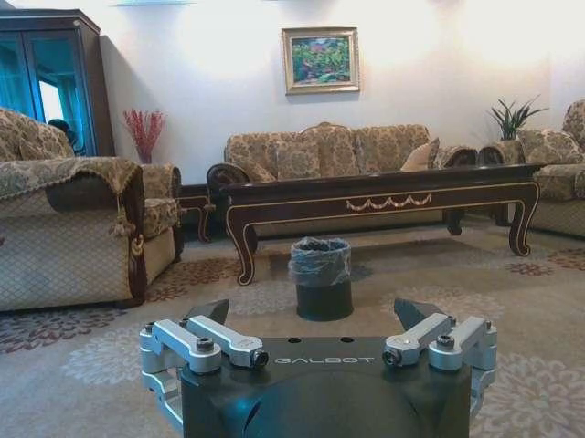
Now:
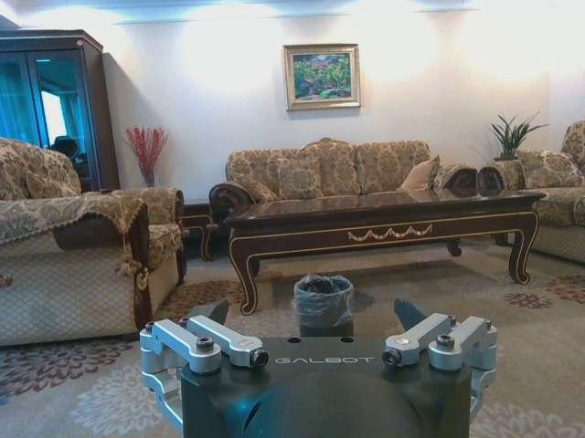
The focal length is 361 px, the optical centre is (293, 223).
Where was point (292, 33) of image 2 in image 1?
[290, 16]
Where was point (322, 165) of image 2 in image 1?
[321, 149]
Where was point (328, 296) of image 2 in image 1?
[325, 253]
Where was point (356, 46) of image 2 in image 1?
[355, 30]
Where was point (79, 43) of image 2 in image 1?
[75, 23]
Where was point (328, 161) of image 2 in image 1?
[327, 145]
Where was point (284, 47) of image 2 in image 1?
[283, 31]
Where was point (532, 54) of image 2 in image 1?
[532, 38]
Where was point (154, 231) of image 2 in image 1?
[150, 202]
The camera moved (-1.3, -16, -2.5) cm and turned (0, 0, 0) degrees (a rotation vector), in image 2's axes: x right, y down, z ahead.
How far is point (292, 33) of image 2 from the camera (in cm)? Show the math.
In image 1: (290, 16)
Lens distortion: small
Without the rotation = (290, 16) rotated by (0, 0, 0) degrees = (290, 16)
Parallax in y = 16 − 33 = -17 px
Pixels from centre = 16 − 223 = -207 px
Depth = (focal length × move down − pixels from centre × move ahead) / parallax = (361 × (-16) − (-207) × (-2.5)) / (-17) = (-5776 − 517.5) / (-17) = -6293.5 / (-17) = 370.2 cm
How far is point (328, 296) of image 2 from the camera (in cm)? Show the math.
In image 1: (325, 253)
Lens distortion: small
Without the rotation = (325, 253) rotated by (0, 0, 0) degrees = (325, 253)
Parallax in y = 253 − 296 = -43 px
Pixels from centre = 253 − 223 = 30 px
Depth = (focal length × move down − pixels from centre × move ahead) / parallax = (361 × (-16) − 30 × (-2.5)) / (-43) = (-5776 − (-75)) / (-43) = -5701 / (-43) = 132.6 cm
